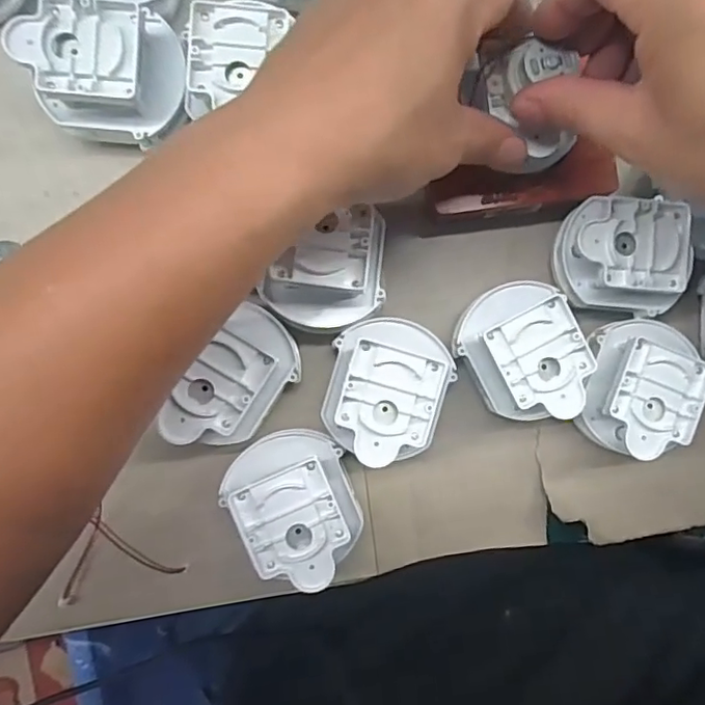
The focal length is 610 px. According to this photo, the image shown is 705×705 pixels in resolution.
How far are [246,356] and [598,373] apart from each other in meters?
0.18

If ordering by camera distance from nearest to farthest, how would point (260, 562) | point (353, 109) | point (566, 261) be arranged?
point (353, 109)
point (260, 562)
point (566, 261)

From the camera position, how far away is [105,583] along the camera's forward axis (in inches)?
13.23

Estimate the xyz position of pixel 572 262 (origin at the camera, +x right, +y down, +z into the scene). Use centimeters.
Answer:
(11.6, -4.7, 30.8)

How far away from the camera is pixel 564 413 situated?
282 mm

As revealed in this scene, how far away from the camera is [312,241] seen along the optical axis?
28.3 centimetres

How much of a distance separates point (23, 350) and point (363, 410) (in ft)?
0.47

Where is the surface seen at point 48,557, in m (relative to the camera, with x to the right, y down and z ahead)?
(-0.109, 0.074, 0.231)

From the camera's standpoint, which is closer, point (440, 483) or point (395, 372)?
point (395, 372)

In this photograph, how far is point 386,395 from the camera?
284 millimetres

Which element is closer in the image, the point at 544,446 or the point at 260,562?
the point at 260,562

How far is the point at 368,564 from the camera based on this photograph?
32.4cm

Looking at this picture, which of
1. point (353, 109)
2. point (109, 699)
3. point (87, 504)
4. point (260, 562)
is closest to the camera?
point (353, 109)

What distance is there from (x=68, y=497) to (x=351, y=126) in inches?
6.24

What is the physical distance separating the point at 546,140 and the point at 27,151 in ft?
0.87

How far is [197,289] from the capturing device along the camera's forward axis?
0.19 meters

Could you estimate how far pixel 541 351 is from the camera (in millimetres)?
284

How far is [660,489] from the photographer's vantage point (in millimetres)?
324

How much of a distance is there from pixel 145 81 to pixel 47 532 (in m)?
0.21

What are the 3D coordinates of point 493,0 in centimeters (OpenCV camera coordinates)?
(5.2, -12.8, 21.8)

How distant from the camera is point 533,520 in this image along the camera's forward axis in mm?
329

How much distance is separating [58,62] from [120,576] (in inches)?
10.09

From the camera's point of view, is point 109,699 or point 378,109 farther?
point 109,699
